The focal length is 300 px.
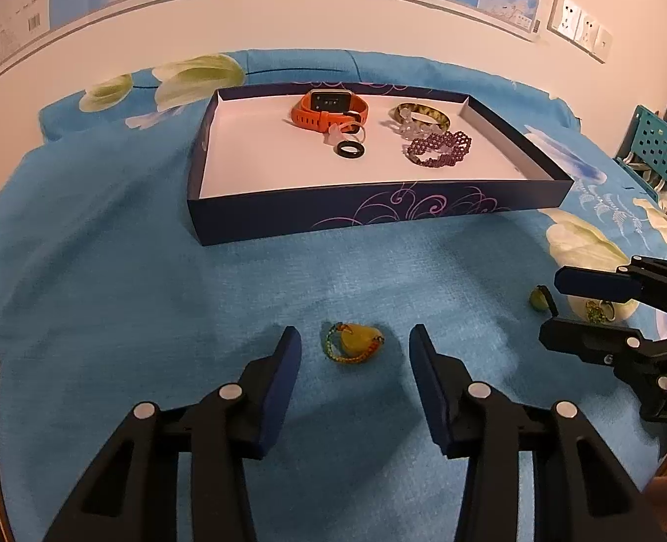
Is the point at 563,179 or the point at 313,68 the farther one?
the point at 313,68

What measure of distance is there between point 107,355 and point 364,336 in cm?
12.3

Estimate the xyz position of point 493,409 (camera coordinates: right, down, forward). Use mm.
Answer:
(41, 37, 66)

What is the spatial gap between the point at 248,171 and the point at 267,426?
17.6cm

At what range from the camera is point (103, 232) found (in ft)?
0.510

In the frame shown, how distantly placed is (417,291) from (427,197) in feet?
0.194

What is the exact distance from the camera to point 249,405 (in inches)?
3.01

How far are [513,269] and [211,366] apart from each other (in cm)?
17.8

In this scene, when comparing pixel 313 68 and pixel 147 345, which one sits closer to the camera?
pixel 147 345

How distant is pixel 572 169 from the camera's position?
0.285 meters

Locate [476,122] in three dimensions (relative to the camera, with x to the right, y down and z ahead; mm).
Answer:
(169, -176, 301)

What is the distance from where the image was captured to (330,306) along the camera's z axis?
143 mm

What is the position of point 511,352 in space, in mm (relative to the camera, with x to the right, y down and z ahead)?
(90, 43, 132)

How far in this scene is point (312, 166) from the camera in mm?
212

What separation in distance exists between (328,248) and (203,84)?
30.9 cm

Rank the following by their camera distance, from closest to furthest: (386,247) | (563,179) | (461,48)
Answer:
(386,247) → (563,179) → (461,48)

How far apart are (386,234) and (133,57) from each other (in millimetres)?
399

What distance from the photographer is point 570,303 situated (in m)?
0.154

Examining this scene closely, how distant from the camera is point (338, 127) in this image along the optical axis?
23.5 centimetres

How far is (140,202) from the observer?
0.174m

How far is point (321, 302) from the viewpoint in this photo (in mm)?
144

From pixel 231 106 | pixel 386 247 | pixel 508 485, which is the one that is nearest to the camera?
pixel 508 485

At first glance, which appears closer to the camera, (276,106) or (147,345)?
(147,345)
